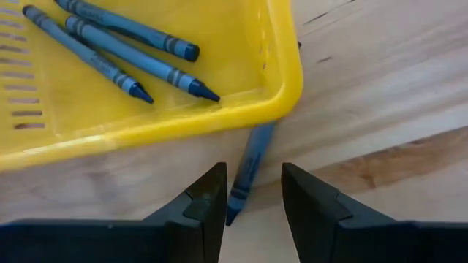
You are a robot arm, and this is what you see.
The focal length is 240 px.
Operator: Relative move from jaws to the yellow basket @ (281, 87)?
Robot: 0.000 metres to the right, 0.047 metres up, 0.043 metres back
